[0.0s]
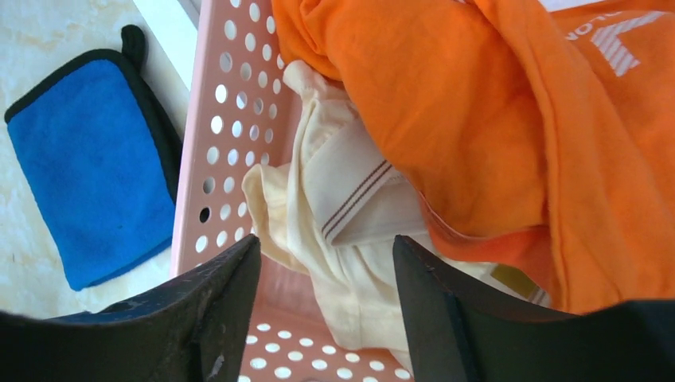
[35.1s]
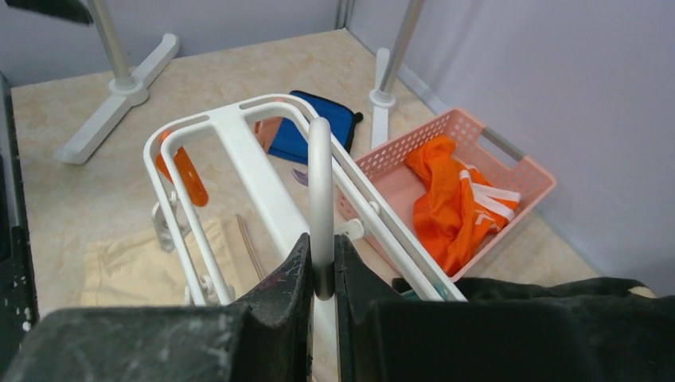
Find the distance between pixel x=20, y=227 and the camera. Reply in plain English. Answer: Estimated at 44.9 centimeters.
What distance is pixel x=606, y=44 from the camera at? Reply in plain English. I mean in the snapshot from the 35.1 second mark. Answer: I'd estimate 46.2 centimeters.
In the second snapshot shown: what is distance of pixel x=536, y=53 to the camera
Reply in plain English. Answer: Around 54.4 centimeters.
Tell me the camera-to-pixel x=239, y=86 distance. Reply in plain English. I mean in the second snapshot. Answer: Approximately 68.6 centimeters.
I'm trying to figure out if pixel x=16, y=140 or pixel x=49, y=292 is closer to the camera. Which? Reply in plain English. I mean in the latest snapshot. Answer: Pixel x=49, y=292 is nearer the lens.
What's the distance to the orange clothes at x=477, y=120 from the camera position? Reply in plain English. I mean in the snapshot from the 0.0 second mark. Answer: 14.2 centimeters, roughly.
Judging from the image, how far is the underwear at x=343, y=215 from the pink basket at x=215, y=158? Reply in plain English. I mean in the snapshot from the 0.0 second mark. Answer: I get 6.8 centimeters.
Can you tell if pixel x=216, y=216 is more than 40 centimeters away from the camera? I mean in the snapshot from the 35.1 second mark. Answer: yes
